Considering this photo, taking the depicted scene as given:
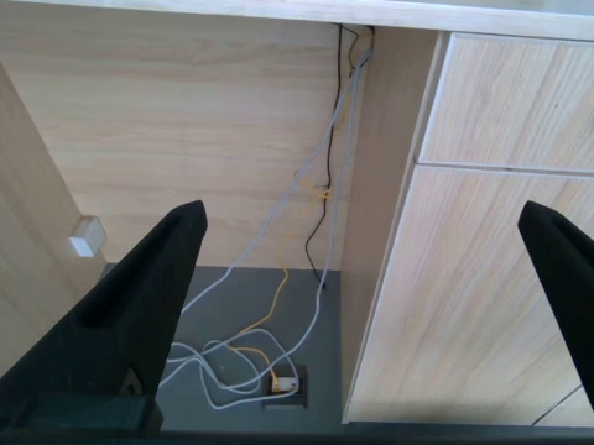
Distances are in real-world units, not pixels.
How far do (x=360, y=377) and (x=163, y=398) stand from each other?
57.7 centimetres

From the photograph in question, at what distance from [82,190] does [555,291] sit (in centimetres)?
122.3

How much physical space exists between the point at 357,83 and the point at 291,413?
79.2cm

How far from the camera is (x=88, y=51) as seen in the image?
0.886m

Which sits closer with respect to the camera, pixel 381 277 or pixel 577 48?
pixel 577 48

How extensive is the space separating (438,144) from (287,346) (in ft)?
2.901

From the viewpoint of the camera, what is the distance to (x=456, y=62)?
31.9 cm

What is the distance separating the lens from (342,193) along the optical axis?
3.518 feet

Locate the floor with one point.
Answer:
(318, 359)

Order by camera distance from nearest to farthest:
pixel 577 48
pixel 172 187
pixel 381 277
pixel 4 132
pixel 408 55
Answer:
pixel 577 48 < pixel 408 55 < pixel 381 277 < pixel 4 132 < pixel 172 187

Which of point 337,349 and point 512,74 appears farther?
point 337,349

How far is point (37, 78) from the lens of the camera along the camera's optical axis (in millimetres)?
936

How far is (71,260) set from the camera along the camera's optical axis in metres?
1.161

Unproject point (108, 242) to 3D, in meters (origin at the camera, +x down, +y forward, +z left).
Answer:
(0.062, 1.289, 0.549)

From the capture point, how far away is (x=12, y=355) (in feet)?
3.249

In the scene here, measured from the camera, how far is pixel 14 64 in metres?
0.921

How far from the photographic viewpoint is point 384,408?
860mm

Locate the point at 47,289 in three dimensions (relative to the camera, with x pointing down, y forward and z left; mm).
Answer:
(165, 1076, 600)
